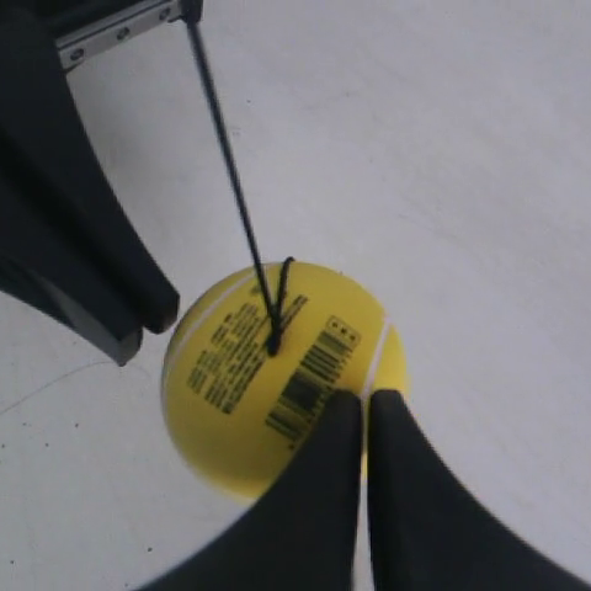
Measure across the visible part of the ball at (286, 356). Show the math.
True span: about 4.7 cm
Opposite edges: (171, 436), (372, 297)
Span in the image = sqrt((372 - 171)^2 + (436 - 297)^2) = 244 px
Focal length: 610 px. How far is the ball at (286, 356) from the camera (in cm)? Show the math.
Distance from the camera = focal length * true span / span in the image = 610 * 4.7 / 244 = 11.8 cm
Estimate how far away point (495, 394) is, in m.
0.230
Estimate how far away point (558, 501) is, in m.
0.208
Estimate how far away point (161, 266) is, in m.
0.270
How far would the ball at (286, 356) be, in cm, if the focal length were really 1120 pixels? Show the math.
Distance from the camera = focal length * true span / span in the image = 1120 * 4.7 / 244 = 21.6 cm
